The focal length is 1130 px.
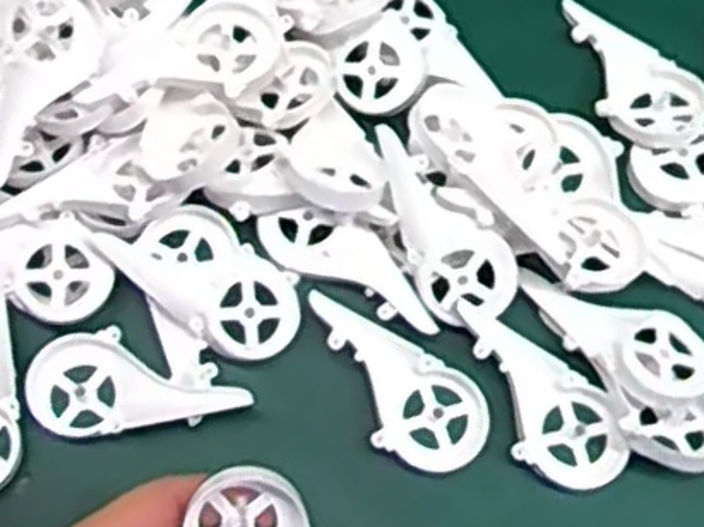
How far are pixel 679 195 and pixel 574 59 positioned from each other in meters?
0.09

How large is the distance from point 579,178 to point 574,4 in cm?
9.4

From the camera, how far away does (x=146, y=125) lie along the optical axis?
1.664 feet

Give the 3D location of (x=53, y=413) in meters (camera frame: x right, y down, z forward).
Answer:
(-0.129, 0.065, 0.484)

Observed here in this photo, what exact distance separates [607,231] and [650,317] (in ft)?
0.14

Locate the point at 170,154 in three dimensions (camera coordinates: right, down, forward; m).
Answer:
(-0.081, -0.049, 0.504)

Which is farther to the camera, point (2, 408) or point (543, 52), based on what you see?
point (543, 52)

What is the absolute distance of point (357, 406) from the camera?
0.49 metres

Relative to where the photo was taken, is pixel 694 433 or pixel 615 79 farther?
pixel 615 79

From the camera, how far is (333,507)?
479 mm

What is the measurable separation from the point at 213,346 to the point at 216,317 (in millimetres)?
13

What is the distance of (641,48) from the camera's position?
1.820 ft

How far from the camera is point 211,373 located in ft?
1.59

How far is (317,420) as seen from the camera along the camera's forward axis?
0.49 meters

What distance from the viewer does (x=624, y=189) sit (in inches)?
21.03

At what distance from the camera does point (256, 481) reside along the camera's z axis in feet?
1.34

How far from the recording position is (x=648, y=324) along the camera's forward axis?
1.647 ft

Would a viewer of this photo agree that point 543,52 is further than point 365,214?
Yes

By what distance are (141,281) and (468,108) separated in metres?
0.17

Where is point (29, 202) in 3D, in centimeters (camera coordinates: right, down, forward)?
(-14.1, -2.7, 49.0)
